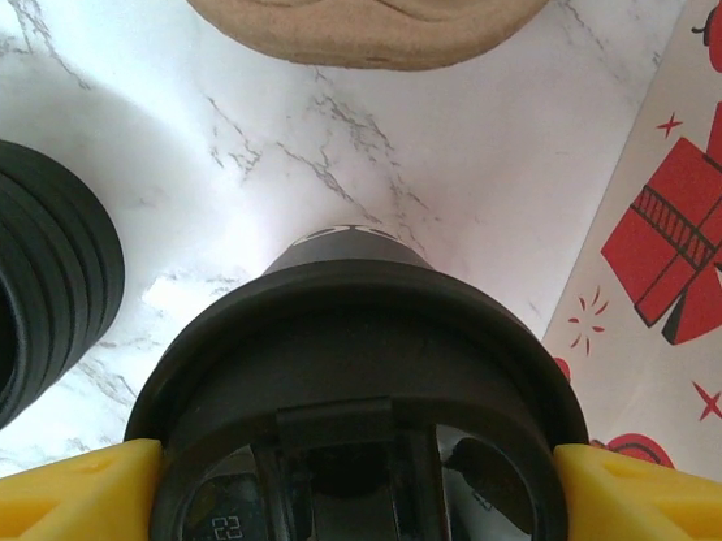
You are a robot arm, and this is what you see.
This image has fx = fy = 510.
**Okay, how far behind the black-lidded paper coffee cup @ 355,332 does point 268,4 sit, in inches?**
Point 268,4 is farther by 1.2 inches.

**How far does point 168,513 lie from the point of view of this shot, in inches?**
It's about 3.0 inches away.

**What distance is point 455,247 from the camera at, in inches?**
Roughly 7.7 inches from the viewpoint.

